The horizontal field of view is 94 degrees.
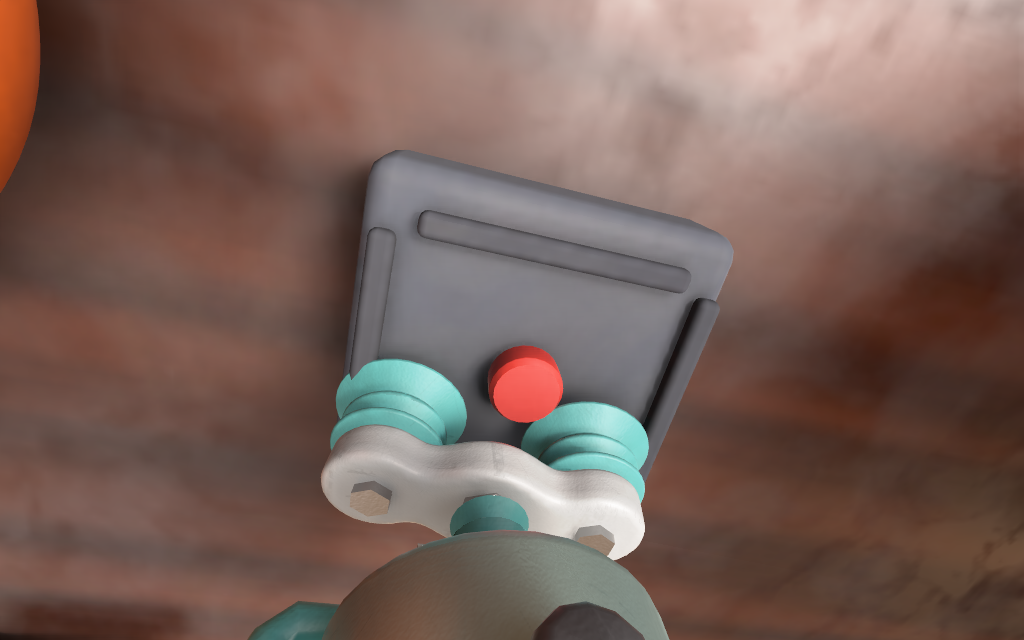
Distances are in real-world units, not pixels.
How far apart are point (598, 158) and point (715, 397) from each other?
0.10m

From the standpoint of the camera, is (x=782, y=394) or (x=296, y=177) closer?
(x=296, y=177)

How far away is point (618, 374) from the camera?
12.4 cm

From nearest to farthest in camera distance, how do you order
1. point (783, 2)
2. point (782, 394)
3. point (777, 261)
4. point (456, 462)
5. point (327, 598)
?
point (456, 462) < point (783, 2) < point (777, 261) < point (782, 394) < point (327, 598)

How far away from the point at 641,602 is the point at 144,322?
6.08 inches

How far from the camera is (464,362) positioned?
11.9cm

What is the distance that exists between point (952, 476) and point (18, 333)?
0.34 m

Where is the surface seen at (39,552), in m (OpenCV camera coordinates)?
(-0.171, 0.084, 0.173)

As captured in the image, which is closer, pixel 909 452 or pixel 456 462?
pixel 456 462

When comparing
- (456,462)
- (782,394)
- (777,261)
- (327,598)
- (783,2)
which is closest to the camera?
(456,462)

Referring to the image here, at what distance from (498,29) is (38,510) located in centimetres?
21.8

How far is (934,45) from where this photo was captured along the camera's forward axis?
130 mm

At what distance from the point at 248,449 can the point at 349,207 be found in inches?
3.64

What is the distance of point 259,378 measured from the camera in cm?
15.3

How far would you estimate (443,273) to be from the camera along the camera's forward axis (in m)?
0.11

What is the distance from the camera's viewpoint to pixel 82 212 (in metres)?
0.13

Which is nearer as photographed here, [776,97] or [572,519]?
[572,519]

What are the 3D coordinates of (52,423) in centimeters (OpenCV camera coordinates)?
(-14.8, 3.3, 15.3)

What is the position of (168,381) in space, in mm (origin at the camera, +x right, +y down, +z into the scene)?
(-109, 19, 151)

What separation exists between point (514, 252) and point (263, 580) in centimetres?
17.3

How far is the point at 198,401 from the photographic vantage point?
154 mm

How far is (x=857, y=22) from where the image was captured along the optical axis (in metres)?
0.13

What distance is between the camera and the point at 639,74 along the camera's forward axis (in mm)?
127
